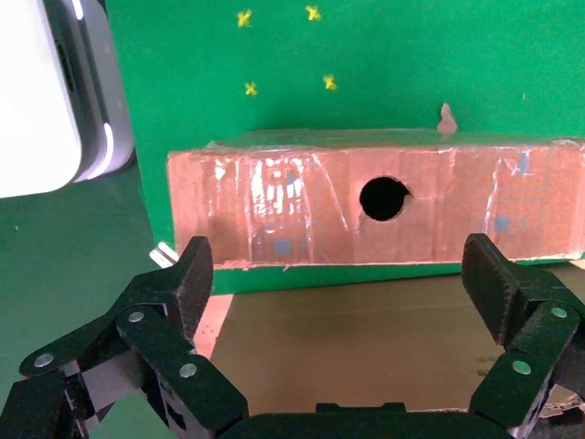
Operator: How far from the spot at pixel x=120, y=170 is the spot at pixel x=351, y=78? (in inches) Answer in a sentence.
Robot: The spot at pixel x=120, y=170 lies at a distance from the spot at pixel x=351, y=78 of about 9.7 in.
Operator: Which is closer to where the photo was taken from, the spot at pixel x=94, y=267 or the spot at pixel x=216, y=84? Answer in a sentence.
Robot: Of the two, the spot at pixel x=94, y=267 and the spot at pixel x=216, y=84, the one nearest the camera is the spot at pixel x=216, y=84.
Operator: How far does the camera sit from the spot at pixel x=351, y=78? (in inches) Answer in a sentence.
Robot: Along the camera's viewing axis, the spot at pixel x=351, y=78 is 14.1 in out.
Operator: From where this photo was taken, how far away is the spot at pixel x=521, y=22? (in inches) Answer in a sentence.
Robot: The range from the camera to the spot at pixel x=521, y=22 is 13.0 in.
